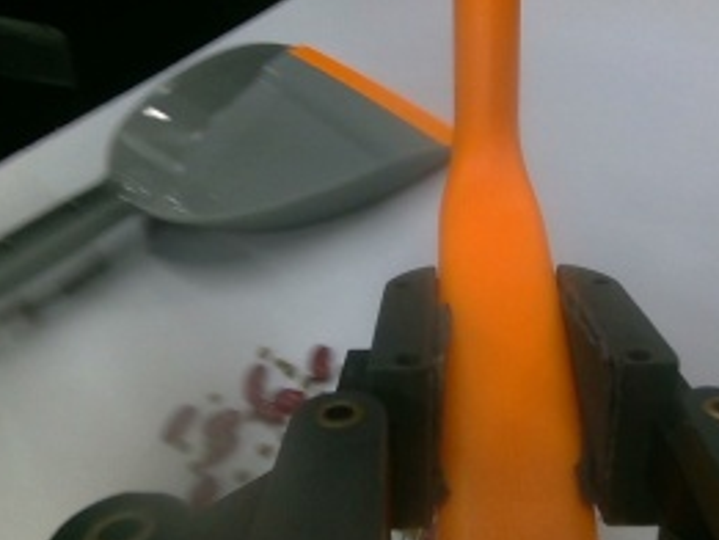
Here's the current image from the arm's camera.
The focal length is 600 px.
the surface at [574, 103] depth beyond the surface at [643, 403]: 9 in.
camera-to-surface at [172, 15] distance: 26 in.
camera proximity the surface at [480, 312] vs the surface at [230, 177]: The surface at [480, 312].
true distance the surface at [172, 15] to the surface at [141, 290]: 18 in.
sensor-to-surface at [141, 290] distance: 12 in.
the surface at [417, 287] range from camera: 4 in.
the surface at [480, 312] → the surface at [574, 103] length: 10 in.
